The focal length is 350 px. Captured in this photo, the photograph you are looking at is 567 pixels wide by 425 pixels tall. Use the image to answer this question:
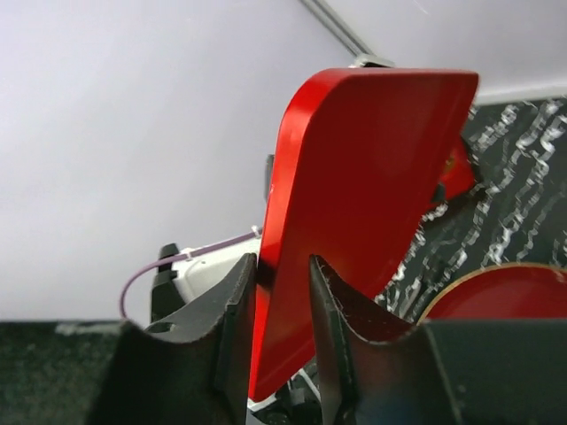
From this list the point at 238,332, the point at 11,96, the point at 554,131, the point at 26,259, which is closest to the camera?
the point at 238,332

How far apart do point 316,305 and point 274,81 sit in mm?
786

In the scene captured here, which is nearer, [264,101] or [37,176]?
[37,176]

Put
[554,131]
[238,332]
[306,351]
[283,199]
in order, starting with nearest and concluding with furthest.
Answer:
[238,332]
[283,199]
[306,351]
[554,131]

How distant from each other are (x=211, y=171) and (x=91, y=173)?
0.25m

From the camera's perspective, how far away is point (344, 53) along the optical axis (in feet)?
2.82

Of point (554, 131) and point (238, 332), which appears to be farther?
point (554, 131)

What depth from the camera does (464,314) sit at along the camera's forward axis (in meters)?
0.54

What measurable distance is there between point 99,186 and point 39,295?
10.65 inches

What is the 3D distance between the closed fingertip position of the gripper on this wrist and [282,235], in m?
0.02

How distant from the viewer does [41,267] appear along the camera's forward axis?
2.390ft

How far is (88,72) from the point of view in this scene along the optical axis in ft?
2.24

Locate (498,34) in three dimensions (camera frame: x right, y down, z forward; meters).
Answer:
(0.372, -0.320, 0.604)

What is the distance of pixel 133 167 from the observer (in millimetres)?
749

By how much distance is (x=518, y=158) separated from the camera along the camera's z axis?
610mm

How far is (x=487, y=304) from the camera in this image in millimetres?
521

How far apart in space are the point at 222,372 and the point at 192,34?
810 millimetres

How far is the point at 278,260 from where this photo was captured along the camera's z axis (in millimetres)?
142

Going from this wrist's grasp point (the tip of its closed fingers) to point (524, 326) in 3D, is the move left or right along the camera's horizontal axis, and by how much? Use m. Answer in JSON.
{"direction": "right", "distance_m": 0.025}

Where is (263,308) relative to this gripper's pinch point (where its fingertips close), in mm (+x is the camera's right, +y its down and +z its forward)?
(-9, 22, 7)

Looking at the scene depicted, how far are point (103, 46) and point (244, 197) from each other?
42.7 centimetres

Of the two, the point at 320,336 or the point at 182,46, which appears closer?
the point at 320,336

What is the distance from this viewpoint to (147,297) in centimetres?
81.2

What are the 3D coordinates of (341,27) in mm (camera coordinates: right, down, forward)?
(131, -453, 827)

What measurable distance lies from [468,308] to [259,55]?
0.67 m

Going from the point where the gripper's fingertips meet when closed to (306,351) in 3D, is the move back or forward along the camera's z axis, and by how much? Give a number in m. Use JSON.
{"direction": "forward", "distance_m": 0.070}

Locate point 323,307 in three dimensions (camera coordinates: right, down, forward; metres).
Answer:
(0.010, 0.025, 0.094)
